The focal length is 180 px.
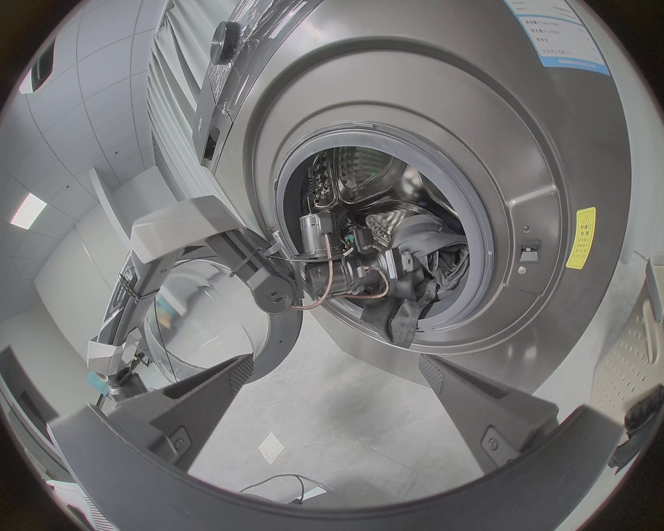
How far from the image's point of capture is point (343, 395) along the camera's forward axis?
1.685 feet

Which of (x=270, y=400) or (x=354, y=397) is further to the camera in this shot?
(x=270, y=400)

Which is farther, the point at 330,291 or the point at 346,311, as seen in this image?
the point at 346,311

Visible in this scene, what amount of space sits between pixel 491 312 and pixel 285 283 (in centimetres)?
26.1

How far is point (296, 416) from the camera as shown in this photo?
0.51 m

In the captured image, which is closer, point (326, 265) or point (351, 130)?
point (351, 130)

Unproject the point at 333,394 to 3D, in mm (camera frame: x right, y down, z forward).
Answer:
(5, 439, 528)

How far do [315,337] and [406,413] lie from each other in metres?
0.51

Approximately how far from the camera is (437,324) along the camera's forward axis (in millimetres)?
236

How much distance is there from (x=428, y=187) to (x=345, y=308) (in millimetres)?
348

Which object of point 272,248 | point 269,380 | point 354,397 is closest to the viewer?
point 272,248

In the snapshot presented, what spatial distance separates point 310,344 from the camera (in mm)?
779

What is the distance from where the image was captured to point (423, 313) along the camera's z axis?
0.27m

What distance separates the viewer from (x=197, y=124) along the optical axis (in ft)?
0.80

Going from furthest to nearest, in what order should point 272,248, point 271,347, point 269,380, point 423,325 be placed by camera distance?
point 269,380, point 271,347, point 272,248, point 423,325

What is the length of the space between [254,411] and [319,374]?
1.115 ft

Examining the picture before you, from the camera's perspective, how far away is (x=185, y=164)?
1205mm

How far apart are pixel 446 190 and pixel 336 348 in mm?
702

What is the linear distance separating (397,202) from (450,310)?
336mm

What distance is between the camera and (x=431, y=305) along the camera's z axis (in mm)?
276

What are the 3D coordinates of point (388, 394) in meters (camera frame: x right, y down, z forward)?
(0.168, 0.386, 0.453)

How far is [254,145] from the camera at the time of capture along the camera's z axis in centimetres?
21.9

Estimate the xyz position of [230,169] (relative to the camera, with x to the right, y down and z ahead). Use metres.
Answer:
(-0.187, -0.177, 0.280)
